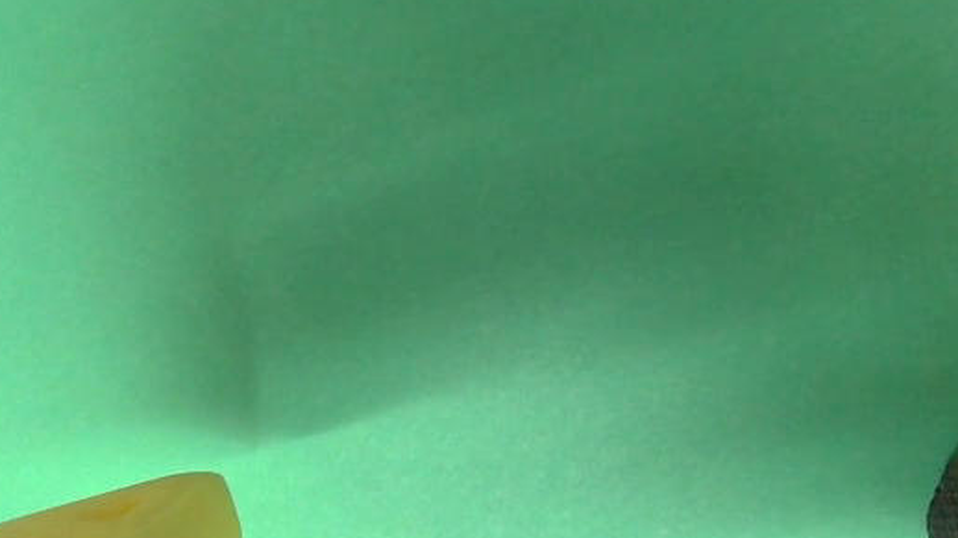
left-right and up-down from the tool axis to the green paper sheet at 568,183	Left 0 cm / up 4 cm.
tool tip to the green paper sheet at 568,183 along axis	1 cm.
